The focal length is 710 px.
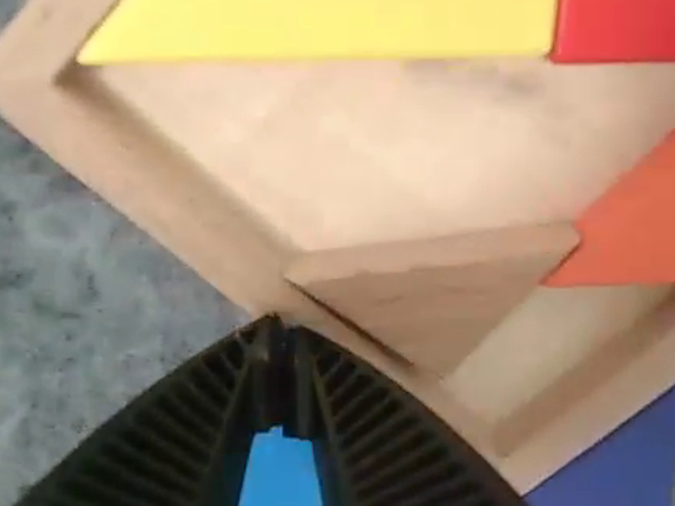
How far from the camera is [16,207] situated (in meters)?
0.12

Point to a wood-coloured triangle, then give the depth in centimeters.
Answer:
(426, 292), 12.6 centimeters

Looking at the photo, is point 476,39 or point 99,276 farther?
point 99,276

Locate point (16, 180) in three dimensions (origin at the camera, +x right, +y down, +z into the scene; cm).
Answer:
(-5.6, -1.3, 12.2)

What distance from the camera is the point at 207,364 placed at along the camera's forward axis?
11.2cm

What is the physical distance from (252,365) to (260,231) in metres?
0.03

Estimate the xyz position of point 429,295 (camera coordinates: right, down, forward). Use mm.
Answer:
(16, 7, 126)

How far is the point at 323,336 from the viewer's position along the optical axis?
4.87 inches

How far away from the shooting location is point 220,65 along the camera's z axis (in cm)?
11.3

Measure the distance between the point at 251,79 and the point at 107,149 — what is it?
2.6 cm

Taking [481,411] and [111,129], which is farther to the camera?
[481,411]

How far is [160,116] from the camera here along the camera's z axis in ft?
0.38

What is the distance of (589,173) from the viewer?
12.3 cm

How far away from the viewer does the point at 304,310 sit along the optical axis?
12.8 centimetres

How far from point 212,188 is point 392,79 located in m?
0.04

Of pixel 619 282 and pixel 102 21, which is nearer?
pixel 102 21

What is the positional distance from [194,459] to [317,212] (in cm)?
4.8

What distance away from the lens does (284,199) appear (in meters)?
0.12

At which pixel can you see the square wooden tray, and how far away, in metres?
[135, 176], 0.114 metres
